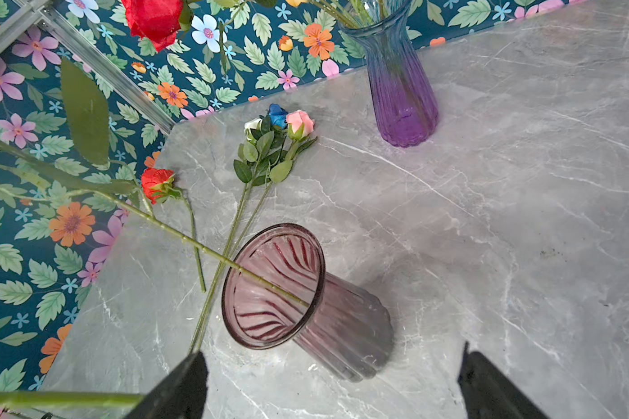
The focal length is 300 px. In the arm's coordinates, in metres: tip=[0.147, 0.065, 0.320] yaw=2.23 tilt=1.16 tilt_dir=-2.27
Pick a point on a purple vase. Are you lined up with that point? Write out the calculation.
Purple vase: at (403, 97)
Spot straight below the gripper: (455, 413)
Offset right in the picture ≈ 0.024 m, ignoring height (the point only appears left of the landing spot because of the viewpoint)
Offset up in the picture ≈ 0.367 m
Picture right, in the arm's axes = (cos(yaw), sin(yaw)) = (cos(2.23), sin(2.23)) = (-0.612, 0.790)
Picture up, in the arm's axes = (-sin(yaw), cos(yaw)) = (-0.790, -0.612)
Move = offset right * picture right + offset up * picture up = 0.024 * (-0.612, 0.790) + 0.367 * (-0.790, -0.612) = (-0.305, -0.206) m
New position = tip + move = (0.147, 0.065) + (-0.305, -0.206) = (-0.158, -0.141) m
Distance to move = sqrt((-0.305)^2 + (-0.206)^2) = 0.368 m
Lined up (within 0.02 m)? 0.368 >= 0.02, so no
